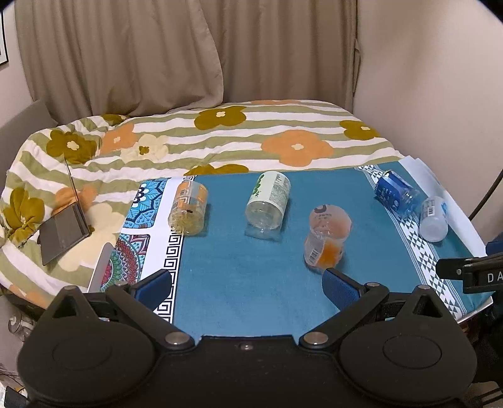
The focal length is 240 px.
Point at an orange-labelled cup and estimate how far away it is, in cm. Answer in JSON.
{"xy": [327, 238], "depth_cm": 27.9}
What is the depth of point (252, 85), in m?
1.34
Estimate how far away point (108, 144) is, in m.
1.08
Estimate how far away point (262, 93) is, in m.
1.39
